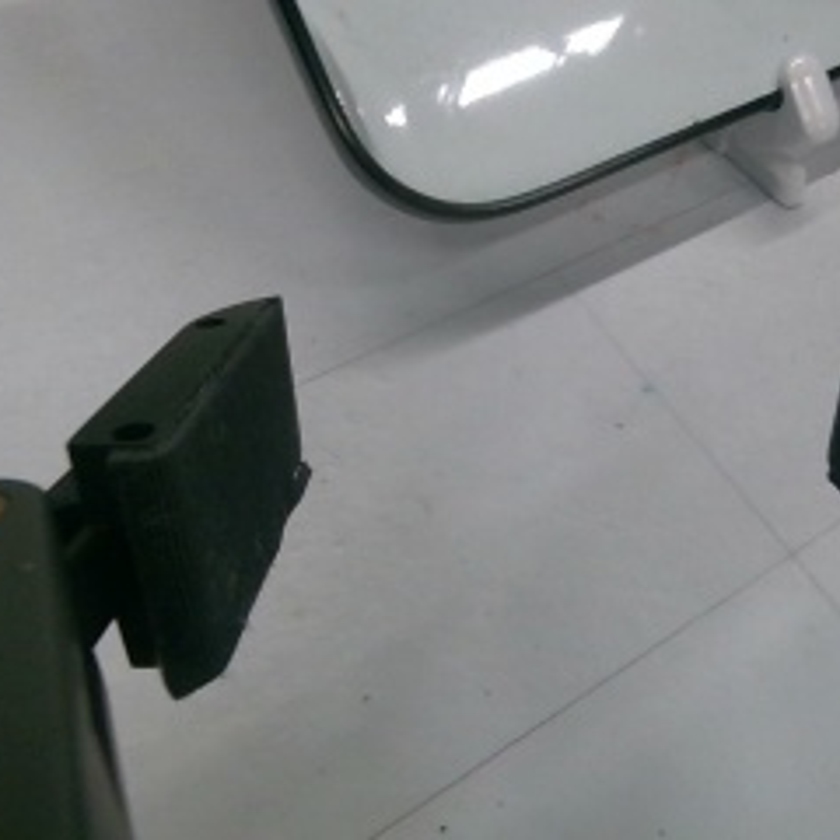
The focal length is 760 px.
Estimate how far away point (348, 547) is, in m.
0.158
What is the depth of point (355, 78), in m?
0.154
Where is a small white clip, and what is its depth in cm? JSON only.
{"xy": [771, 141], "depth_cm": 20.5}
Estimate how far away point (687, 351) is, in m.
0.188
